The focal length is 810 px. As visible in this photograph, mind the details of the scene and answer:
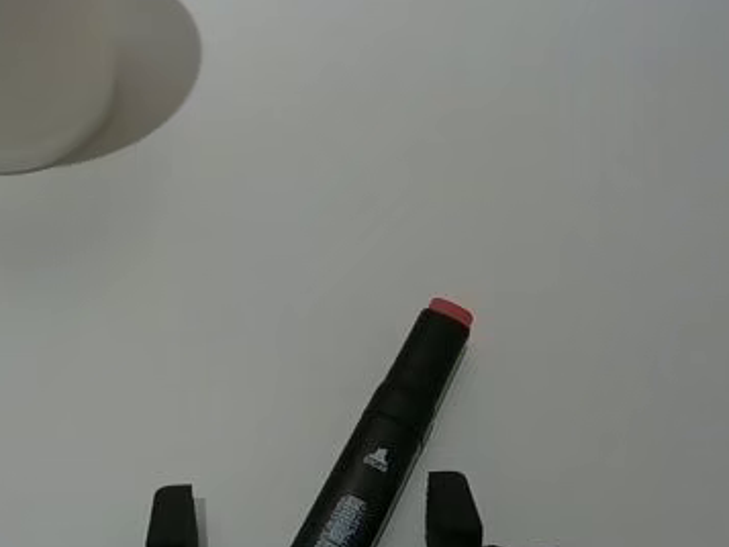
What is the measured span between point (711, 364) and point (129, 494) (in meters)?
0.154

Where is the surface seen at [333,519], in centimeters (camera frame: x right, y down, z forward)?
(-0.7, 5.2, 16.9)

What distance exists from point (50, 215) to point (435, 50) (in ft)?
0.440

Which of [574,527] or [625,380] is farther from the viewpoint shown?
[625,380]

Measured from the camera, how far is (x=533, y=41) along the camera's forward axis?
0.273 m

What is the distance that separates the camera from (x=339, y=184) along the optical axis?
0.238 meters

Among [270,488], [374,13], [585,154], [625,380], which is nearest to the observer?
[270,488]

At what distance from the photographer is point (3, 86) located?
0.196 metres

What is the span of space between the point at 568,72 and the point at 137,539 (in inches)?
7.62

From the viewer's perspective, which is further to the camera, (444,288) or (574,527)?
(444,288)

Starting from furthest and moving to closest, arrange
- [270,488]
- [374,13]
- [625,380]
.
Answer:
[374,13] → [625,380] → [270,488]

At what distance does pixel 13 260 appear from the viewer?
0.711 feet

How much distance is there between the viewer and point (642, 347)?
22.1cm

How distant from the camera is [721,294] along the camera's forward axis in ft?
0.759

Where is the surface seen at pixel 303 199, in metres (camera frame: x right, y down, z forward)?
(-0.018, -0.022, 0.234)

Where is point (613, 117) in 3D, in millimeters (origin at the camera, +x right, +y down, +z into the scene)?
(78, -49, 259)

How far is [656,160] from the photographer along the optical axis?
252mm

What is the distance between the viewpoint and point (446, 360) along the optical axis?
0.197m

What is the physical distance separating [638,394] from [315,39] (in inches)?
5.87

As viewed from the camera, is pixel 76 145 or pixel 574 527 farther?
pixel 76 145

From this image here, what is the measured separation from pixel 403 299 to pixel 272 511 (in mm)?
67

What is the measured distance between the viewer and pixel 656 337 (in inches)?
8.76
